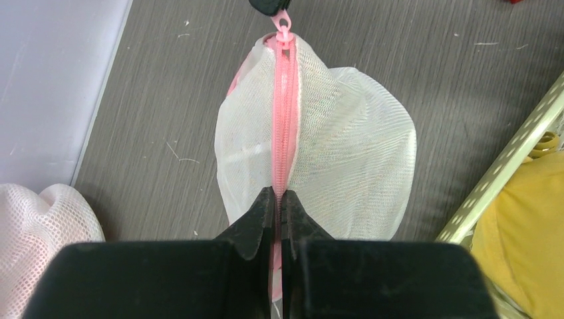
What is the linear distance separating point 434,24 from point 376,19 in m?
0.05

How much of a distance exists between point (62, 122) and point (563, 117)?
549 millimetres

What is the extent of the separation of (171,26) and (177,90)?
3.57 inches

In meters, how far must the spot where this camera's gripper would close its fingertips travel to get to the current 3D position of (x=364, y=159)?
0.08

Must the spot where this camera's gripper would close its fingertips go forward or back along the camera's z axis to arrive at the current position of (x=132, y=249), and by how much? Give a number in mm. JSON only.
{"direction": "back", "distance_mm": 116}

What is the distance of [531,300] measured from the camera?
0.19m

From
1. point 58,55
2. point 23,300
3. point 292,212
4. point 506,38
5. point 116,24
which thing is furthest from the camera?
point 116,24

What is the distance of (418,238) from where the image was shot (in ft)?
0.81

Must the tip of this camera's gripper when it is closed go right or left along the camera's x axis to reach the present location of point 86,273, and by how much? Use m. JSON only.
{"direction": "left", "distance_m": 0.019}

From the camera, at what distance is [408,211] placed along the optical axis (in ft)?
0.83

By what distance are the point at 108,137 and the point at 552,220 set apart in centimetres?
46.5

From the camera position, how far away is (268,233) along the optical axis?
3.49 inches

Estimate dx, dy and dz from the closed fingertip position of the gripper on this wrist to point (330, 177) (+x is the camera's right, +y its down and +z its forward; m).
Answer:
(0.032, -0.008, 0.028)

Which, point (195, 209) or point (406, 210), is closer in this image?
point (406, 210)

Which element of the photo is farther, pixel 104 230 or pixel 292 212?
pixel 104 230

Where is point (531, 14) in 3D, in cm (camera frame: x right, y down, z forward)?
(21.1, -12.3, 24.0)

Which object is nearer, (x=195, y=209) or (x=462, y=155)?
(x=462, y=155)

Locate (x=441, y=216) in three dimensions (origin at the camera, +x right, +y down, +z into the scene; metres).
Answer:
(0.137, 0.048, 0.244)

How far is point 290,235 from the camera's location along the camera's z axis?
3.37 inches

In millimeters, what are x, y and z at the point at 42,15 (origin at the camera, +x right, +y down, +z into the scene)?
(-289, -176, 344)

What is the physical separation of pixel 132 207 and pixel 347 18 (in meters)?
0.33

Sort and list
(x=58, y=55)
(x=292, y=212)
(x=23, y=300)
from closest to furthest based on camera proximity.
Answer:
1. (x=292, y=212)
2. (x=23, y=300)
3. (x=58, y=55)

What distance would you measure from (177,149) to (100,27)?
229mm

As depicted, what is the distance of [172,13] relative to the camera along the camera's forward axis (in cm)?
37.5

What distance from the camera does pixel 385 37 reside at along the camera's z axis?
27.8cm

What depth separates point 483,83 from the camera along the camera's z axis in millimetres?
246

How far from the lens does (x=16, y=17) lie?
0.32 meters
